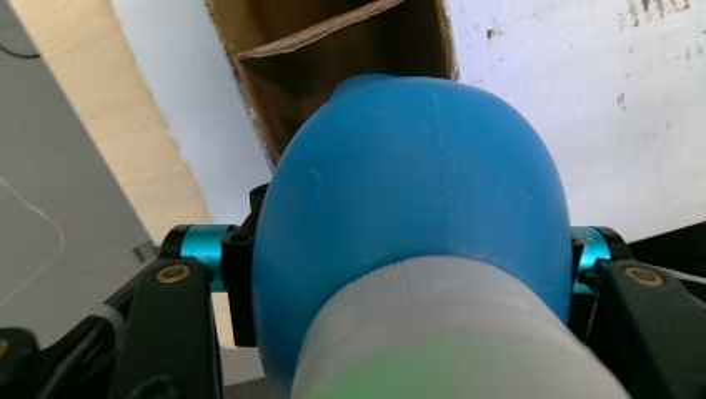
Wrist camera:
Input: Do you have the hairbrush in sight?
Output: no
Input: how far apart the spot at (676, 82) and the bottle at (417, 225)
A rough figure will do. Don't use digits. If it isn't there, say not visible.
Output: forty-one centimetres
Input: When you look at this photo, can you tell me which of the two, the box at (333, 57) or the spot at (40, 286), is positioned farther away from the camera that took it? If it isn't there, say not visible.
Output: the spot at (40, 286)
